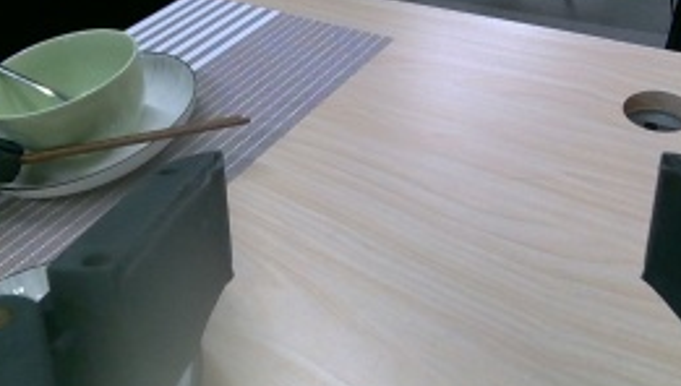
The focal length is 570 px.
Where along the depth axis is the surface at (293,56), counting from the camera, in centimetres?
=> Approx. 54.2 cm.
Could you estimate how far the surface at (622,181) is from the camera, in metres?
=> Approx. 0.354 m.
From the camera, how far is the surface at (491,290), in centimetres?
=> Approx. 31.8 cm.
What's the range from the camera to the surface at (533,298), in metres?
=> Approx. 0.308 m.
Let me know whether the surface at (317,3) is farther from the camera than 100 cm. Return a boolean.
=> False
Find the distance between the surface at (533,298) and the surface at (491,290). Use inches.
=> Approx. 0.9 in.
